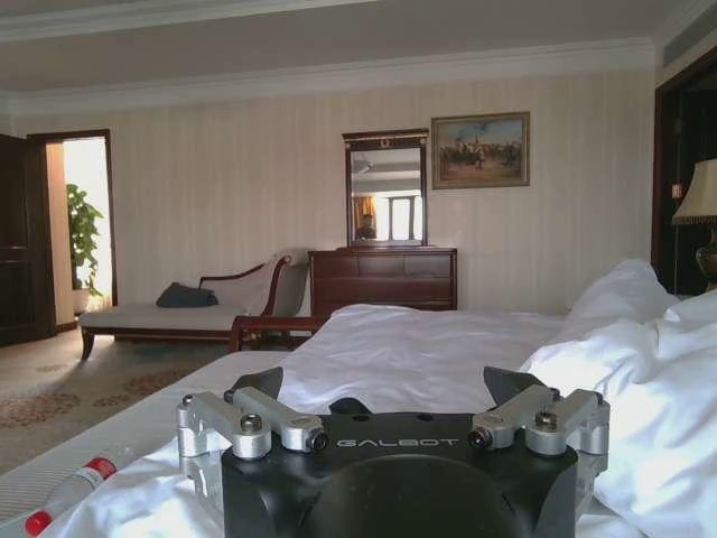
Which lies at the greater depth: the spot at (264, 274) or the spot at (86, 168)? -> spot at (86, 168)
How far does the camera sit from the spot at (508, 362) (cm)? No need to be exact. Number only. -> 103
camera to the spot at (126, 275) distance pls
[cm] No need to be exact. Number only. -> 411
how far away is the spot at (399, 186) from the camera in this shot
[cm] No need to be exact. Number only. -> 362
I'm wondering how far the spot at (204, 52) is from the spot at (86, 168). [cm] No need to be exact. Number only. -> 205
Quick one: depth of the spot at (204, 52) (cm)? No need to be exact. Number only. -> 337
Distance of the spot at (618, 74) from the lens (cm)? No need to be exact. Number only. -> 332
